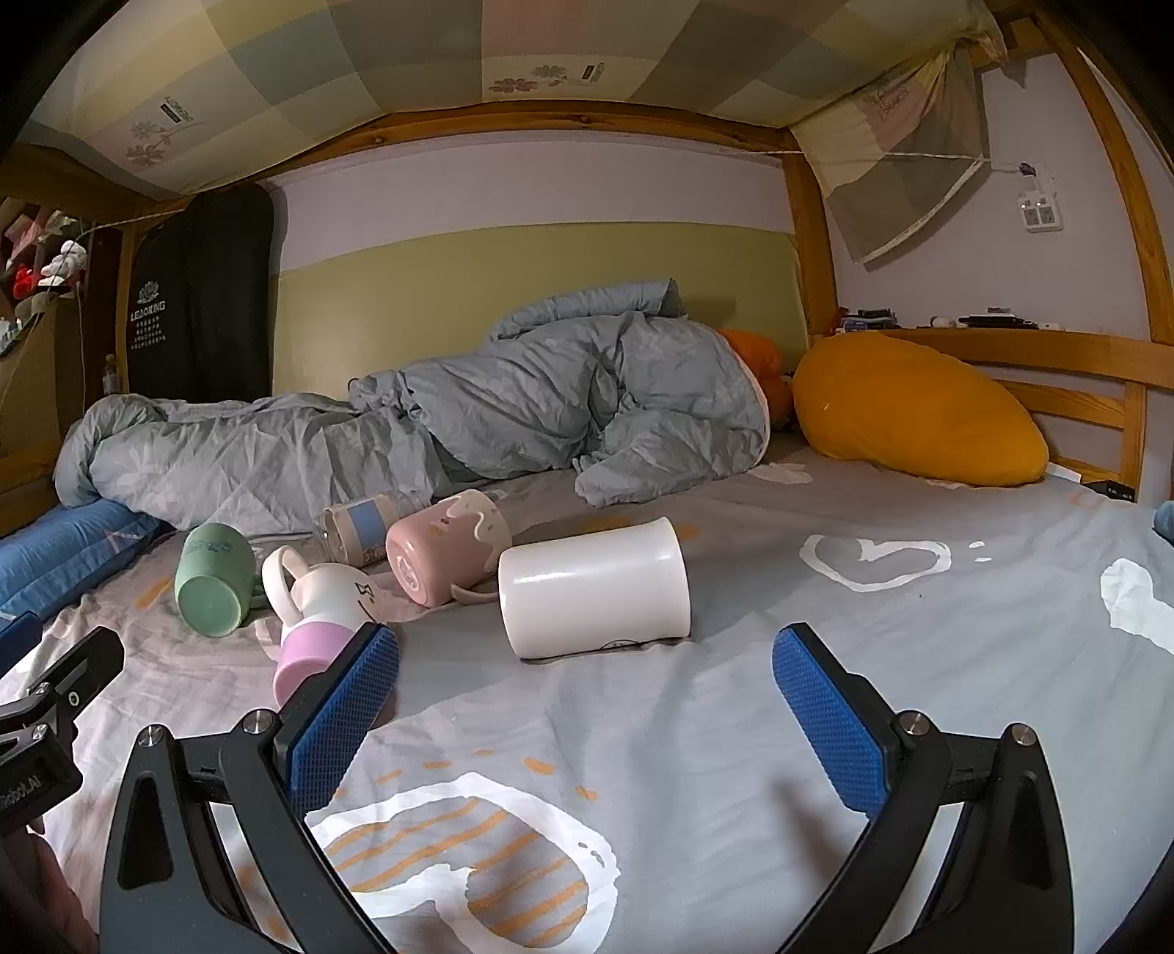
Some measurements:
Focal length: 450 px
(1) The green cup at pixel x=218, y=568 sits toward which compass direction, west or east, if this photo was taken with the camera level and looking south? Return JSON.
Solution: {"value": "east"}
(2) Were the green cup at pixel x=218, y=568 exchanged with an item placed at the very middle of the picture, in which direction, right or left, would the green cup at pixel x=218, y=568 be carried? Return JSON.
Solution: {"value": "right"}
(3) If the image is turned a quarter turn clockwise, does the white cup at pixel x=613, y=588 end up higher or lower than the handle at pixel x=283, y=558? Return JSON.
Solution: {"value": "lower"}
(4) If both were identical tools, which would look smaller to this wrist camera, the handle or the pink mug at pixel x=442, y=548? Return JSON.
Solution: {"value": "the pink mug"}
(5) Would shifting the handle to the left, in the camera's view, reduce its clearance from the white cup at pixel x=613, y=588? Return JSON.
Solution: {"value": "no"}
